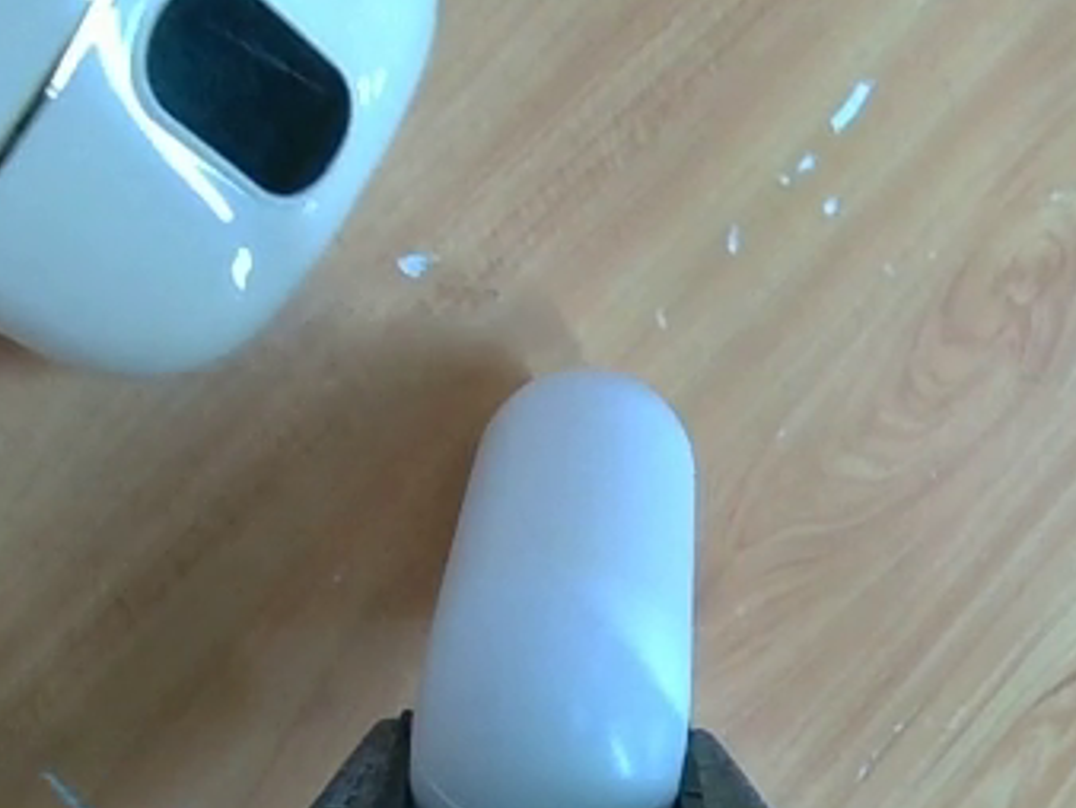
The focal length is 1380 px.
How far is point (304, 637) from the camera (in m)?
0.157
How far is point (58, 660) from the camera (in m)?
0.140
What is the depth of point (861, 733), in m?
0.225
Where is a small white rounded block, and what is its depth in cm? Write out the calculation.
Location: (558, 663)
Edges: (430, 639), (689, 672)
Size in the image = √((689 - 430)² + (672 - 639)²) = 261 px
True size ≈ 2.4 cm
Depth = focal length × true size / size in the image = 1380 × 2.4 / 261 = 12.7 cm
